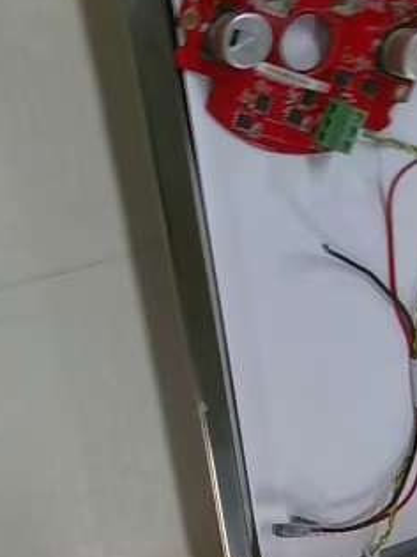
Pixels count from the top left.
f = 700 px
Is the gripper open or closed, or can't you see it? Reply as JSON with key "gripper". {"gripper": "not visible"}
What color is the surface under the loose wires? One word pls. White
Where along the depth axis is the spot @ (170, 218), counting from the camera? Seen from the camera, the spot @ (170, 218) lies at a depth of 25.5 centimeters.
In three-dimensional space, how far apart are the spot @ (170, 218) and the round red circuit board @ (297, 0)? A string stretched from the spot @ (170, 218) to the round red circuit board @ (297, 0) would measure 8.3 centimeters.
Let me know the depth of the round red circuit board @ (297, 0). In this image, the depth of the round red circuit board @ (297, 0) is roughly 24.7 centimeters.
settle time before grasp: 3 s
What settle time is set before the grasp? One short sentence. The settle time before the grasp is 3 s.
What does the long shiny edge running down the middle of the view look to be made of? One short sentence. It looks like it's made of metal.
